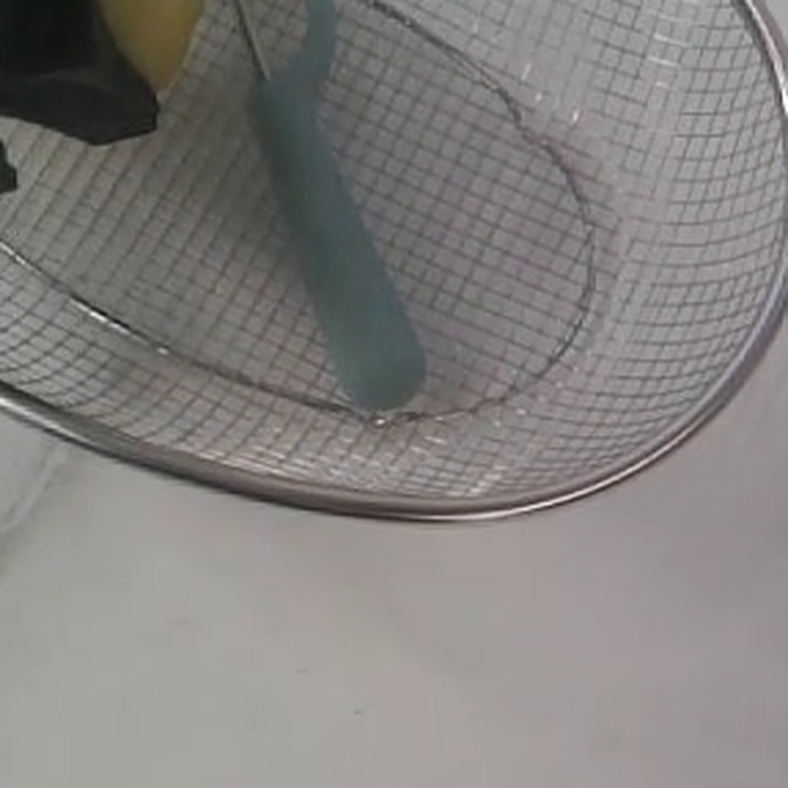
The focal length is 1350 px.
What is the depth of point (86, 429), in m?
0.318
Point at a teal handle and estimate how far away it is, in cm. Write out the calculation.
Location: (377, 352)
Opposite edges: (297, 255), (366, 229)
Size in pixels = √((366 − 297)² + (255 − 229)²) = 74 px
Physical size ≈ 2.1 cm
Depth = focal length × physical size / size in pixels = 1350 × 2.1 / 74 = 38.3 cm
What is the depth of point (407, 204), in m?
0.406
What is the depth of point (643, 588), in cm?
38.8
